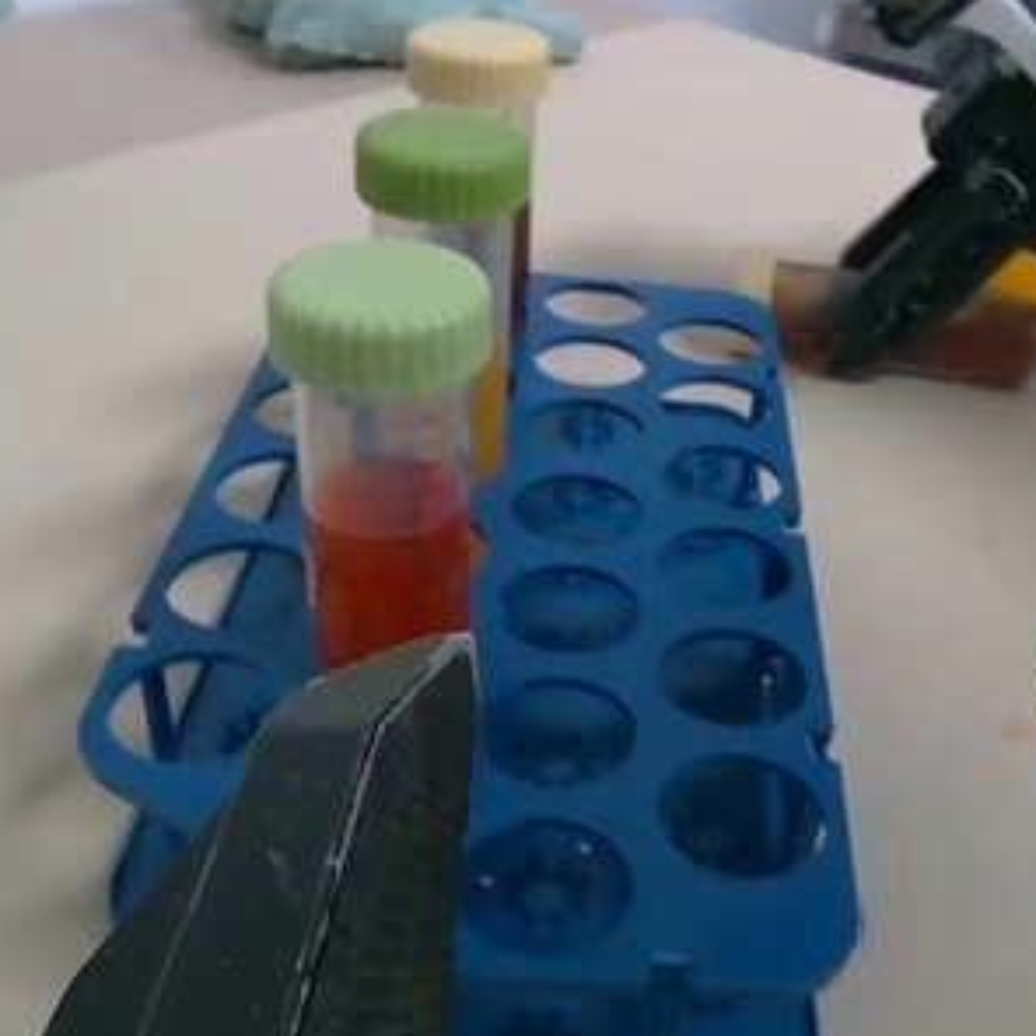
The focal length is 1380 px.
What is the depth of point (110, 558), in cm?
33.6
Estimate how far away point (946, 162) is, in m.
0.42
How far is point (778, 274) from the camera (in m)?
0.44
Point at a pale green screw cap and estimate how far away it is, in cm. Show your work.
Location: (369, 313)
Edges: (267, 318), (491, 318)
Span in pixels = 491 - 267 = 224 px
Physical span ≈ 3.3 cm
Depth = focal length × physical span / span in pixels = 1380 × 3.3 / 224 = 20.3 cm
